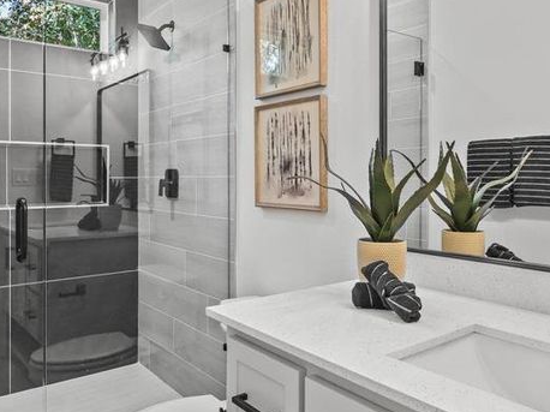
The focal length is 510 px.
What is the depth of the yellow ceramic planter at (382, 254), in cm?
135.0
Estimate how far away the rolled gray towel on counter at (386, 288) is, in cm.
117.0
